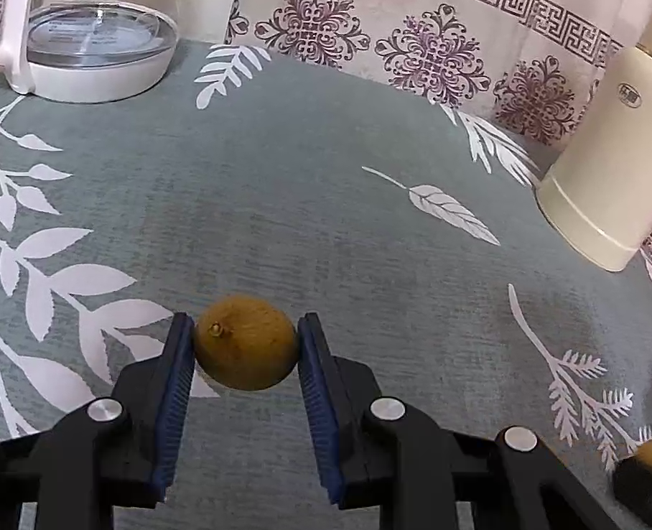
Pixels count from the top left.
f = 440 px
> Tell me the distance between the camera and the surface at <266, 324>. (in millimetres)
about 114 mm
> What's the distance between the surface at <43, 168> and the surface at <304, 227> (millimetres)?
about 155 mm
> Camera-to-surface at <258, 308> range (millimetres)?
about 117 mm
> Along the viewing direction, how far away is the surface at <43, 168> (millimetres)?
about 208 mm
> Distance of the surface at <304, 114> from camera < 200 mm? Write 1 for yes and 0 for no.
0
